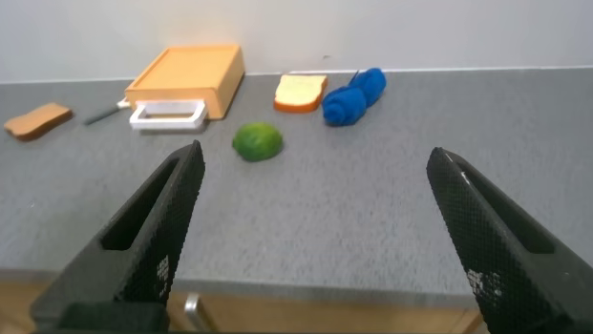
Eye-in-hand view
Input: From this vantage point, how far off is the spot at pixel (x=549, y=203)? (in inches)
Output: 17.2 in
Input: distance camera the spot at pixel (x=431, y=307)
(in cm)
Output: 37.1 cm
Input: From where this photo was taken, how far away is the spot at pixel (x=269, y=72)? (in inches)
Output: 31.1 in
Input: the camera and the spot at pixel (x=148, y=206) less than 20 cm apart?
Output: yes
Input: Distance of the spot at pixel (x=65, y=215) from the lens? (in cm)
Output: 48.8 cm
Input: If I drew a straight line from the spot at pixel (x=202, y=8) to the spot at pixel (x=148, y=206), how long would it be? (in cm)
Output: 73.7 cm
